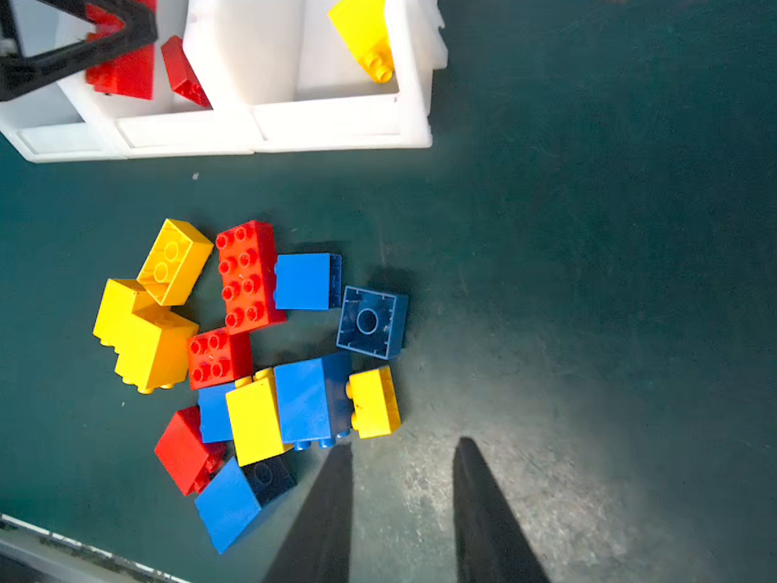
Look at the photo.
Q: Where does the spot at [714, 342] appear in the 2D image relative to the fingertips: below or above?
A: above
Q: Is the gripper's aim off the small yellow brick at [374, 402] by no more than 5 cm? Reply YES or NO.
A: NO
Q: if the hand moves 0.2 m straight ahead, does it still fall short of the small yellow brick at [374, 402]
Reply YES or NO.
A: NO
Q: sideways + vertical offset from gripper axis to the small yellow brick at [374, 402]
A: left: 0.8 cm, then down: 9.5 cm
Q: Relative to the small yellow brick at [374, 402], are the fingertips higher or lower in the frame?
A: lower
